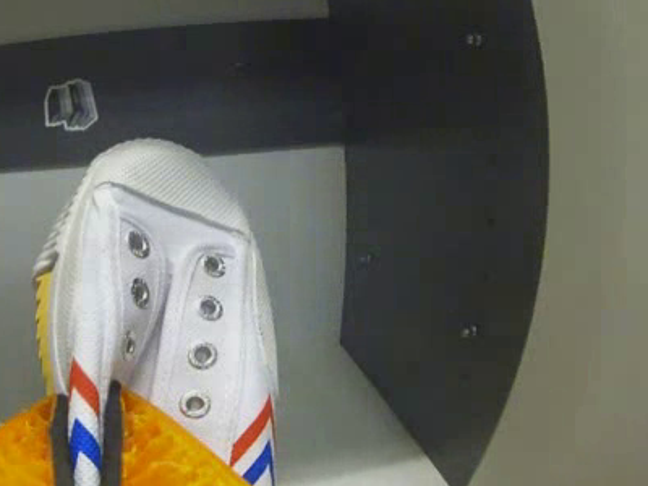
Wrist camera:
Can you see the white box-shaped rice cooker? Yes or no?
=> No.
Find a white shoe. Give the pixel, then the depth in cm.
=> (164,298), 16.3 centimetres
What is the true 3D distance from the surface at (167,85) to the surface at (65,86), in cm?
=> About 8.4 centimetres.
